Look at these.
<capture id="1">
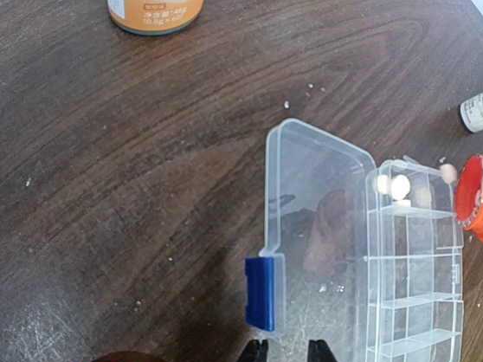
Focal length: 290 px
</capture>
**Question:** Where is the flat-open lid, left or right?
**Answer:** right

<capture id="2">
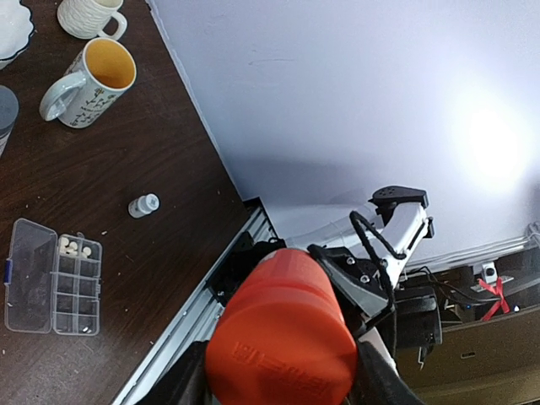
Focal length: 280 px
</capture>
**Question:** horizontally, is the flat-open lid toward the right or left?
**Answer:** left

